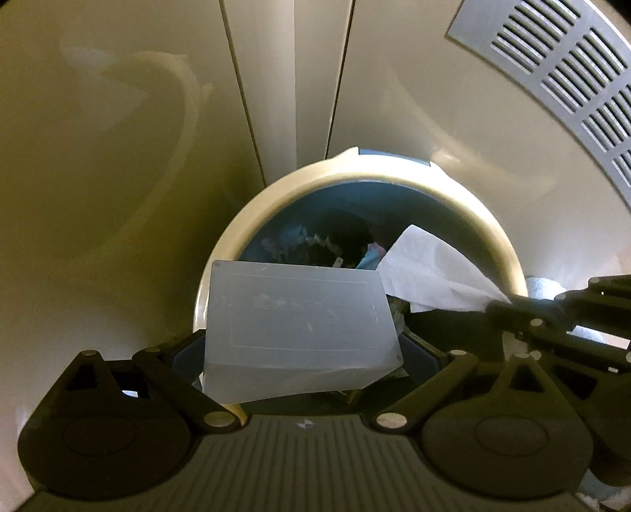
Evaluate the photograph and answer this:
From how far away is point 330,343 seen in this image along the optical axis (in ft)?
0.419

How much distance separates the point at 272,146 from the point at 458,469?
304mm

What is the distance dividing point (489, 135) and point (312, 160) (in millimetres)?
234

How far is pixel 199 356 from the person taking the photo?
115mm

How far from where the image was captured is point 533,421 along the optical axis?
47 millimetres

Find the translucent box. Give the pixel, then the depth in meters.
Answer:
[300, 319], 0.133 meters

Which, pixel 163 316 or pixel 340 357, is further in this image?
pixel 163 316

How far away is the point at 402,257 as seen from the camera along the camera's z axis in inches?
8.17

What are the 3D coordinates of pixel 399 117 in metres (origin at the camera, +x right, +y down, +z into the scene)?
(0.076, -0.125, 0.220)

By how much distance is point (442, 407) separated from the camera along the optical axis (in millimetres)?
67

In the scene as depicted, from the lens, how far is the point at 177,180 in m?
0.176

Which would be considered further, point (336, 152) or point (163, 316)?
point (336, 152)

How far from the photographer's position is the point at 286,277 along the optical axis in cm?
14.7

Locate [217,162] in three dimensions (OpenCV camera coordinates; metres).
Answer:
(-0.072, -0.080, 0.212)

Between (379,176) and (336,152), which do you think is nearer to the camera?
(379,176)

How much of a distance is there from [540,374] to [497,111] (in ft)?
0.568

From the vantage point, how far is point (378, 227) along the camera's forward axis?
35.2cm

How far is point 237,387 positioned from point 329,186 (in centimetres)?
17.3
